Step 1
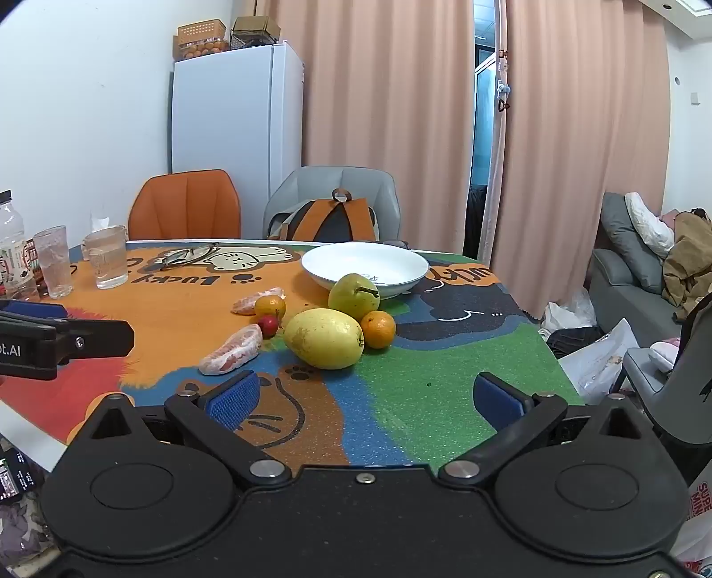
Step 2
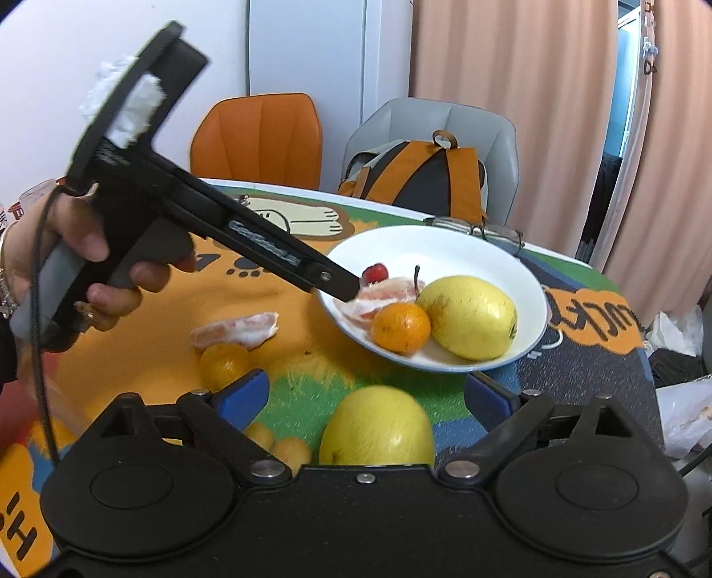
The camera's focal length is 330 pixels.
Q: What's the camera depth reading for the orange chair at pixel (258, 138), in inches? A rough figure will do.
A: 41 inches
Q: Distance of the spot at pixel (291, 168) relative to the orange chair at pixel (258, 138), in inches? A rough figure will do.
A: 7 inches
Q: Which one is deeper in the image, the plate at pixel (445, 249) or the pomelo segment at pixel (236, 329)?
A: the plate
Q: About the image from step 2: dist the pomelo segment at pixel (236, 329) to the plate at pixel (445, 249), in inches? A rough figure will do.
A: 9 inches
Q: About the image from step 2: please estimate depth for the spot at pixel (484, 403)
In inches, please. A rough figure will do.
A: 4 inches
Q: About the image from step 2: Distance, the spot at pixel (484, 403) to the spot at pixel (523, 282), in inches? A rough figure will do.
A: 9 inches
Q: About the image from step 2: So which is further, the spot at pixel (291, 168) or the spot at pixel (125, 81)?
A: the spot at pixel (291, 168)
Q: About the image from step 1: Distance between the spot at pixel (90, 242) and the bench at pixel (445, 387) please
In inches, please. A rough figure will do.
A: 24 inches
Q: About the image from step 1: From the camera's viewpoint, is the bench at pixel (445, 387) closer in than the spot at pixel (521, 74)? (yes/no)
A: yes
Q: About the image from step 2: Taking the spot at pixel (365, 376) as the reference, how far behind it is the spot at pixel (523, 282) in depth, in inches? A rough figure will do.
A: 2 inches
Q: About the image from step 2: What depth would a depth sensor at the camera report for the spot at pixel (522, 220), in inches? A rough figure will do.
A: 55 inches
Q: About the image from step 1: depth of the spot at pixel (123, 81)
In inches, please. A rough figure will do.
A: 31 inches
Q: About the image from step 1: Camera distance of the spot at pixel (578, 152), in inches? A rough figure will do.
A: 60 inches
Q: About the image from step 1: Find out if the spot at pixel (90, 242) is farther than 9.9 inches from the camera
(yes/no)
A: yes
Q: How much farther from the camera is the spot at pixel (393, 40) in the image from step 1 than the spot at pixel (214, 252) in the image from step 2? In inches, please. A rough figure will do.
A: 39 inches
